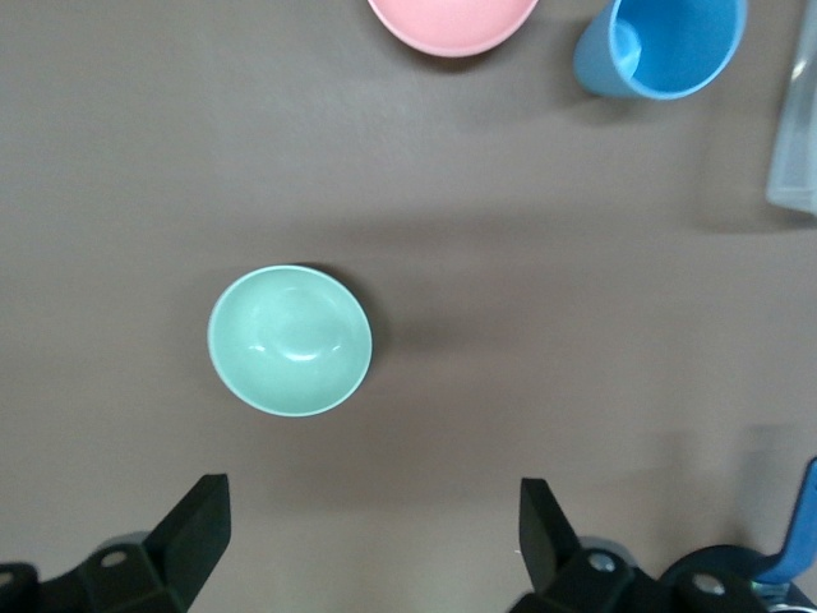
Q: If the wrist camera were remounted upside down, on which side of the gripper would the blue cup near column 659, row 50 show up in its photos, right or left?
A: Left.
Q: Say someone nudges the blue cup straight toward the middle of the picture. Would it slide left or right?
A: Left.
